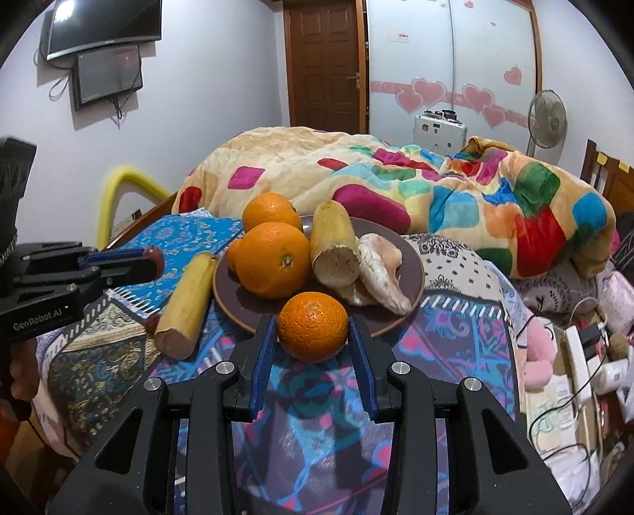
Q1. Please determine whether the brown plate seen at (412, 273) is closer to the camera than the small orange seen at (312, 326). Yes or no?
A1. No

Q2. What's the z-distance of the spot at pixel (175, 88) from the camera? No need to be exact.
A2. Around 108 centimeters

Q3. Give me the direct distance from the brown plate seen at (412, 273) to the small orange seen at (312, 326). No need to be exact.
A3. Around 13 centimeters

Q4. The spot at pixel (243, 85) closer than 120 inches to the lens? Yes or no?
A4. Yes

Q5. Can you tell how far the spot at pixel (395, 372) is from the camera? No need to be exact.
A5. Around 7 centimeters

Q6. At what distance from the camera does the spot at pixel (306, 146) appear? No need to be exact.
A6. Around 78 centimeters

